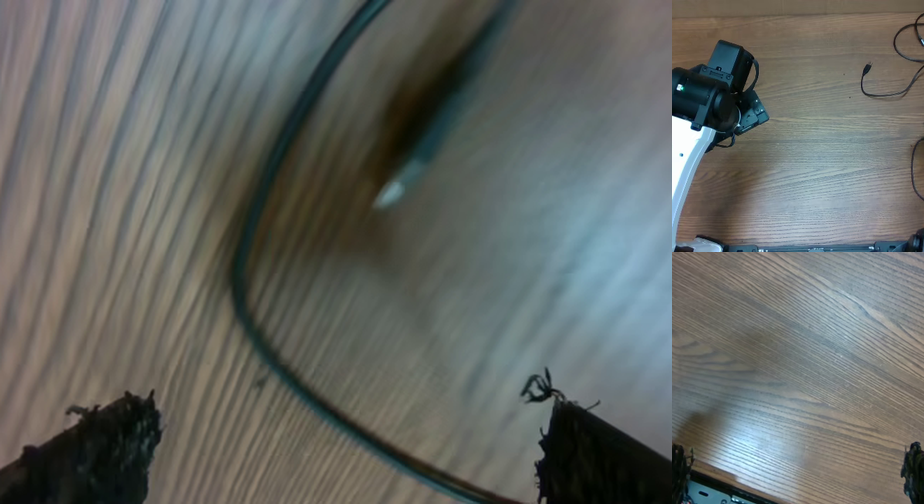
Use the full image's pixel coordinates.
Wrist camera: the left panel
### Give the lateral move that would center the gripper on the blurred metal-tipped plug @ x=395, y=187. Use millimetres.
right by 12 millimetres

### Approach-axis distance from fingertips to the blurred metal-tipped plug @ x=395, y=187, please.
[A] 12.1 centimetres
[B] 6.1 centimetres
[B]

